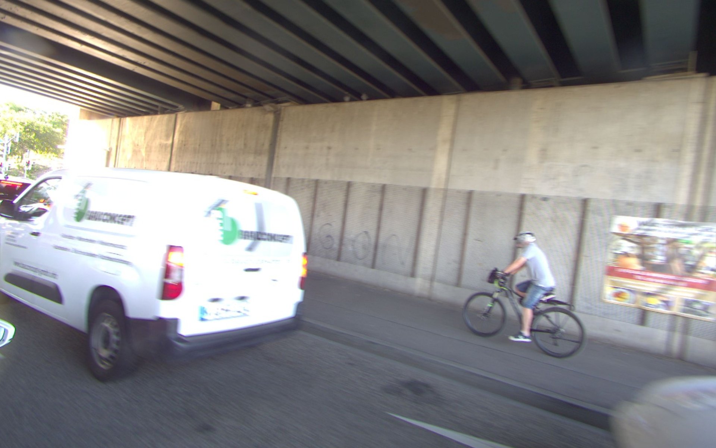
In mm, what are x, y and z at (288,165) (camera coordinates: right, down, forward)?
(-2086, -1911, 10730)

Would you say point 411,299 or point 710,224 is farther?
point 411,299

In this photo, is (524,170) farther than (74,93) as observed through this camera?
No

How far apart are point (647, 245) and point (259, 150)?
9.90 m

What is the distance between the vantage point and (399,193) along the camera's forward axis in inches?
345

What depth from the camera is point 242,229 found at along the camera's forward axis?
3363mm

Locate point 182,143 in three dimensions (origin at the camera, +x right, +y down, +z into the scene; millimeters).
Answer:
(-6515, -3200, 13578)

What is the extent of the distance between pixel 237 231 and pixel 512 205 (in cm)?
588

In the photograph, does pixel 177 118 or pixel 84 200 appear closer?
pixel 84 200

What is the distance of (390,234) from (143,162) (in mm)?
11720

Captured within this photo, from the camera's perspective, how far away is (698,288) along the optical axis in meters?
5.87

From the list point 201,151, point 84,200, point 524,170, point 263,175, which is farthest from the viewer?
point 201,151

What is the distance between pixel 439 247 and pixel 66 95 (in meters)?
17.3

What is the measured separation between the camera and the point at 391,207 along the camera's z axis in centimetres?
887

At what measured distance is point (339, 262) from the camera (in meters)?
9.56

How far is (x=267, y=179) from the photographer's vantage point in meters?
11.1

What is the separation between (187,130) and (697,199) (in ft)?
47.1

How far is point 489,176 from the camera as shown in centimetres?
768

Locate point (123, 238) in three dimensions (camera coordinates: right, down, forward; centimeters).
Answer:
(-203, 3, 315)

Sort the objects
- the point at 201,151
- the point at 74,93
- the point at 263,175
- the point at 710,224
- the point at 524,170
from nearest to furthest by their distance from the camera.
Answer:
the point at 710,224, the point at 524,170, the point at 263,175, the point at 201,151, the point at 74,93

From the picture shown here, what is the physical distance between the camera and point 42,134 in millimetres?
56135

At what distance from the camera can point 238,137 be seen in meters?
12.0

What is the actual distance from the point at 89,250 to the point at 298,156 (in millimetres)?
7582
